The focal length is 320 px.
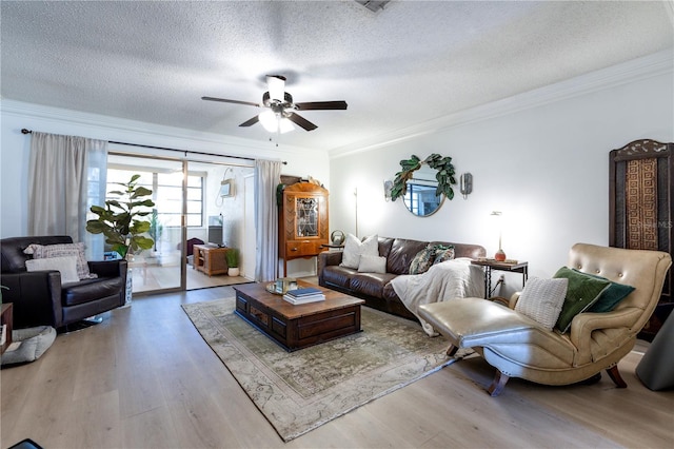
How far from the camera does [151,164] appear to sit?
4.88 m

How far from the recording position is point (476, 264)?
340cm

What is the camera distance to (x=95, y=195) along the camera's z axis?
4.29 m

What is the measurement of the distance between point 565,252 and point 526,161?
106 centimetres

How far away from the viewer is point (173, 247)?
5.12 metres

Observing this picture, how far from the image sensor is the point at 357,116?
4.31 metres

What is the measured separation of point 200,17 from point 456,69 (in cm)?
218

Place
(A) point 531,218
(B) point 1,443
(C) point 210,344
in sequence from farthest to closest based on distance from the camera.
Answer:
(A) point 531,218 → (C) point 210,344 → (B) point 1,443

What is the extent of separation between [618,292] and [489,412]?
1206mm

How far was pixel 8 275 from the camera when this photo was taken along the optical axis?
2893 mm

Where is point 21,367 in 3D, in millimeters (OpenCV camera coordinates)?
(-2425, 1097, 2453)

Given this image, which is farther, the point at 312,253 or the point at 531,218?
the point at 312,253

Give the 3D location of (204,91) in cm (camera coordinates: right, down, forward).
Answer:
(-142, -143, 343)

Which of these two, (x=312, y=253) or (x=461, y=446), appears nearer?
(x=461, y=446)

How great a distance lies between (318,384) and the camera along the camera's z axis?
88.4 inches

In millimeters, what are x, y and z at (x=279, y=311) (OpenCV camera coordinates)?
(-507, 767, 2818)

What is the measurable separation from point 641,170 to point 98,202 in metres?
6.07

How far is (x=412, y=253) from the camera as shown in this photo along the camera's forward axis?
14.2 ft

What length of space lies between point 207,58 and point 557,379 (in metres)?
3.56

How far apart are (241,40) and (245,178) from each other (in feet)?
13.1

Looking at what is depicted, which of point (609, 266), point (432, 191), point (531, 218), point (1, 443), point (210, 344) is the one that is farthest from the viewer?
point (432, 191)

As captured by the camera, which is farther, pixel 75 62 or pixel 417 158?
pixel 417 158

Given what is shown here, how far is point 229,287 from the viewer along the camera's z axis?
533 centimetres
